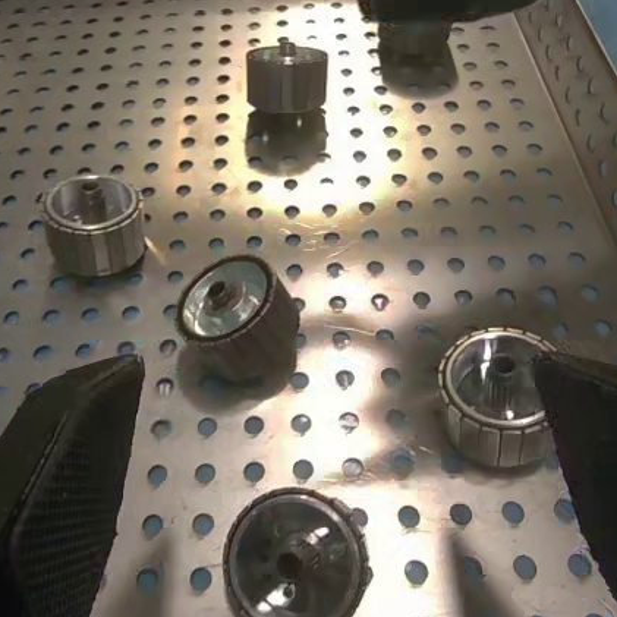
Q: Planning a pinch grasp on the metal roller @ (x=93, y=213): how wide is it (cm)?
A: 3.5
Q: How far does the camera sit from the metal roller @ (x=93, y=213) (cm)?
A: 21.7
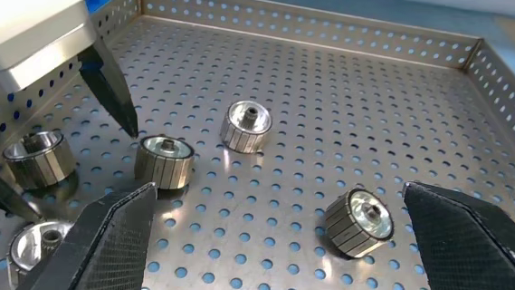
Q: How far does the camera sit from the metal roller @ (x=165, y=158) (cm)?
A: 21.4
